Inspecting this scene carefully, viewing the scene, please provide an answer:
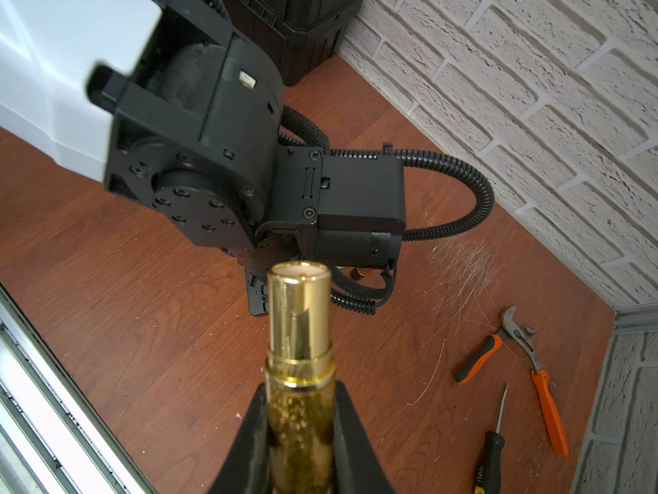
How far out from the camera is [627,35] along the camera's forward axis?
401 millimetres

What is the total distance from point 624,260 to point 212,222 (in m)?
0.746

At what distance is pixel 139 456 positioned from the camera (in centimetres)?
29.6

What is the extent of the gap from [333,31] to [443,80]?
9.24 inches

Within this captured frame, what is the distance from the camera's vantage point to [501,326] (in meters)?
0.500

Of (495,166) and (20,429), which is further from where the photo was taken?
(495,166)

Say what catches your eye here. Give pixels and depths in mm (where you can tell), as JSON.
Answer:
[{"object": "lipstick", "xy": [300, 316]}, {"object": "screwdriver", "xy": [492, 444], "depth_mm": 411}]

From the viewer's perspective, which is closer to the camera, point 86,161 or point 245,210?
point 86,161

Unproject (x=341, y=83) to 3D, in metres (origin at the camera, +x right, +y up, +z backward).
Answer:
(0.024, 0.329, -0.598)

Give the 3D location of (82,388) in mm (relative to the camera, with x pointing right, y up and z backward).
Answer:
(-285, -152, -297)

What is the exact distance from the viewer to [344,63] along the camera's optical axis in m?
0.624

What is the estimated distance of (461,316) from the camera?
1.592 feet

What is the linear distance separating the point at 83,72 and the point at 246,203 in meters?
0.067

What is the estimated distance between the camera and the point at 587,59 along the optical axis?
0.436 metres

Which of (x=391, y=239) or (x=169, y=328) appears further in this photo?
(x=169, y=328)

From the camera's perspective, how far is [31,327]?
0.307m

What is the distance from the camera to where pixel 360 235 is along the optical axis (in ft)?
0.516

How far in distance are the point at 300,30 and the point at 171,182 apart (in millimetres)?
465
